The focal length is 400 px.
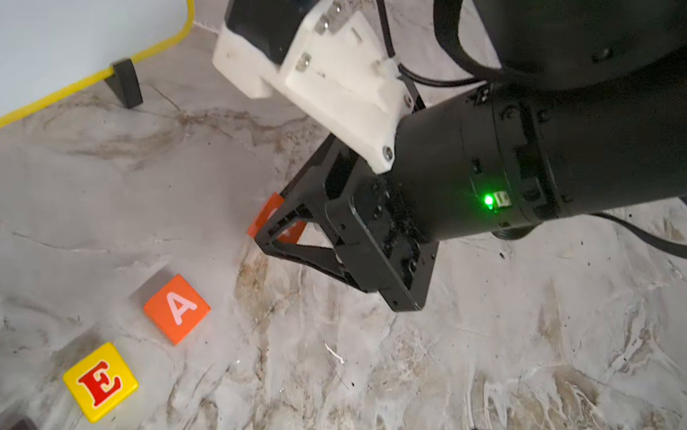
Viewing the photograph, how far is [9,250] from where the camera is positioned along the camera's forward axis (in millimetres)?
208

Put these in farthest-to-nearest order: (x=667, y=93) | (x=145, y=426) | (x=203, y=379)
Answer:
1. (x=203, y=379)
2. (x=145, y=426)
3. (x=667, y=93)

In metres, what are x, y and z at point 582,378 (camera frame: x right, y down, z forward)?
(0.191, 0.126, 0.364)

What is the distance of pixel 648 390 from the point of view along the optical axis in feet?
1.285

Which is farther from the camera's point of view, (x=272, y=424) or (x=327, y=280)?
(x=327, y=280)

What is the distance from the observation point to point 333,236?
17.9 centimetres

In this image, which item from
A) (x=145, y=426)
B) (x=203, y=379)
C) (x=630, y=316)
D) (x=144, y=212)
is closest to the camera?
(x=145, y=426)

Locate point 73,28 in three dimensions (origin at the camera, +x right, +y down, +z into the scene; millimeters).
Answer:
(-167, -108, 226)

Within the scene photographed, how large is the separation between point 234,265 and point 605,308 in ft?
1.120

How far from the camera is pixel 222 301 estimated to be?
0.256 meters

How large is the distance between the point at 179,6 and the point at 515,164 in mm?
253

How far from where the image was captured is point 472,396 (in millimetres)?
312

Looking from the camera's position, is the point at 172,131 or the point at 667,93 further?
the point at 172,131

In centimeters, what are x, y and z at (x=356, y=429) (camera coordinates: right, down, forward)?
(0.6, 13.2, 26.4)

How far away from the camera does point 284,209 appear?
205mm

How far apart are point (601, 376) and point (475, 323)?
124 mm

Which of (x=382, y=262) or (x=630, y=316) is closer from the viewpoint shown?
(x=382, y=262)

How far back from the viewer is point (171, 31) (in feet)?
0.931

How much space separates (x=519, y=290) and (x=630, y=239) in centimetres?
16.9

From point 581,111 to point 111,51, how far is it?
0.876 ft

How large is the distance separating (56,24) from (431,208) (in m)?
0.236

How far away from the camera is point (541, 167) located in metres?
0.154

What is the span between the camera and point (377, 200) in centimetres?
17.6
